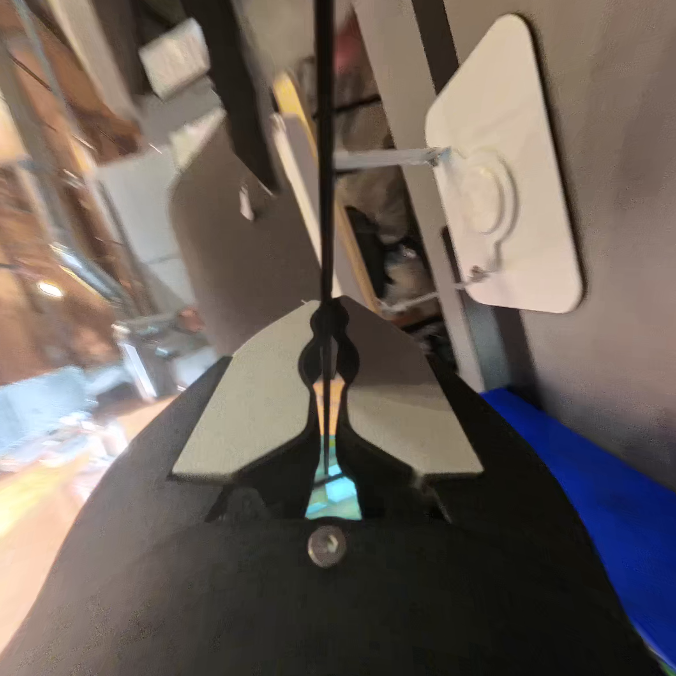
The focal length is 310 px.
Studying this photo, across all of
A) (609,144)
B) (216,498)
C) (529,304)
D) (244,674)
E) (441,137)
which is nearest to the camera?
(244,674)

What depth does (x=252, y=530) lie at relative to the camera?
0.052m

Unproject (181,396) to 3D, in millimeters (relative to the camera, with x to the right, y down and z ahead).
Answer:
(-40, 15, 80)

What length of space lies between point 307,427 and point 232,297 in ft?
1.080

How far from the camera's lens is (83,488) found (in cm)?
243.1

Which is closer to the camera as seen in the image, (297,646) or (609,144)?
(297,646)

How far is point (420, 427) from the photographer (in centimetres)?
7.4

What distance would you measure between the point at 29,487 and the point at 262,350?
2.757 meters

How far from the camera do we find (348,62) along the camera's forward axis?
7.385 ft

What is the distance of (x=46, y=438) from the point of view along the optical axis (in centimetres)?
203.0

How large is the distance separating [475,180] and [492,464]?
311mm

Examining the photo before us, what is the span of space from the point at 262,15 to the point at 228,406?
5.47 inches

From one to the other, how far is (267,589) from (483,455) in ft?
0.158

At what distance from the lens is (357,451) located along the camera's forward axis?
0.229 feet

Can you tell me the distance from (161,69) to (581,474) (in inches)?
70.59

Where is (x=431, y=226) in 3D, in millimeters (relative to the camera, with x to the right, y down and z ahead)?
(132, -159, 444)

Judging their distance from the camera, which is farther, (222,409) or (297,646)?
(222,409)

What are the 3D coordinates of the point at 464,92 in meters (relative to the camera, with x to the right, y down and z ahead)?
(0.114, -0.222, 0.279)

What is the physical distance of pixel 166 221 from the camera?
13.609 feet

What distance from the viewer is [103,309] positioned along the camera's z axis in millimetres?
3632

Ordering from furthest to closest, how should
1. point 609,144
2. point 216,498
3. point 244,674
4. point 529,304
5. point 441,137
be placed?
point 441,137 > point 529,304 > point 609,144 > point 216,498 > point 244,674

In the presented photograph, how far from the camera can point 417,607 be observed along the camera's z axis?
0.044 metres

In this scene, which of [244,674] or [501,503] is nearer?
[244,674]
